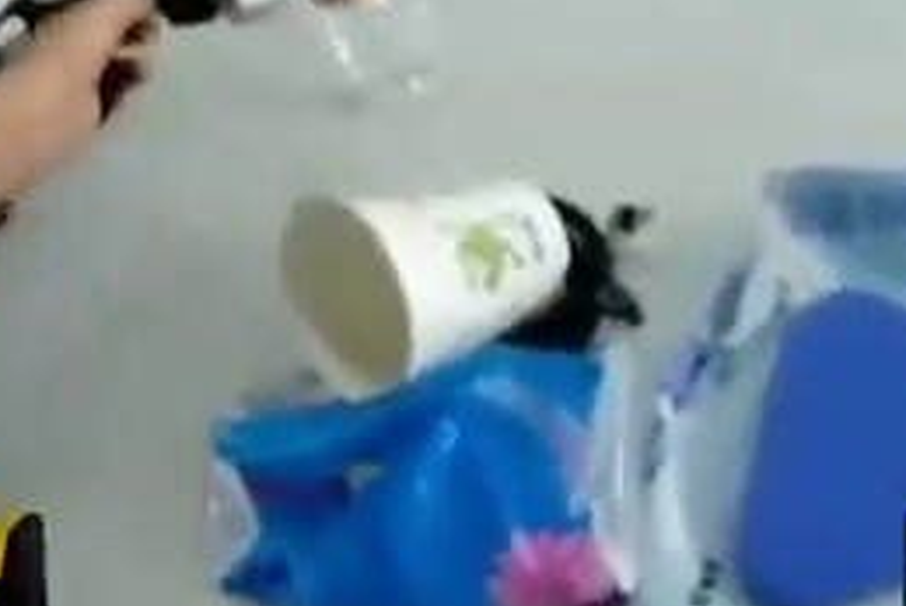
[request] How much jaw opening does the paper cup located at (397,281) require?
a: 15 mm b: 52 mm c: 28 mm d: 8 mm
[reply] b: 52 mm
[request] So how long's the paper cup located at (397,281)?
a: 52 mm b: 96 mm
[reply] b: 96 mm
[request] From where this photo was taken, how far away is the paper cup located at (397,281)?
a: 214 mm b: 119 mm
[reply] a: 214 mm
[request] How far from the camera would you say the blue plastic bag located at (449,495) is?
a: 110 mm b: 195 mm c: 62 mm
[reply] b: 195 mm
